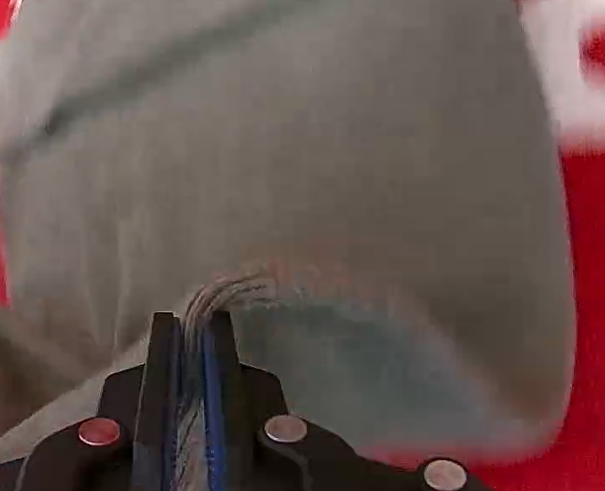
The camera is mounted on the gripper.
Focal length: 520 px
Question: How far is point <370, 187> from point <348, 47>, in cm? Leave out the unit.
Answer: 5.1

Question: Work out which of point <127, 392> and point <370, 187> is closer to the camera.
Answer: point <127, 392>

Question: Which sits further from the lens, point <235, 469> or point <481, 218>?
Answer: point <481, 218>

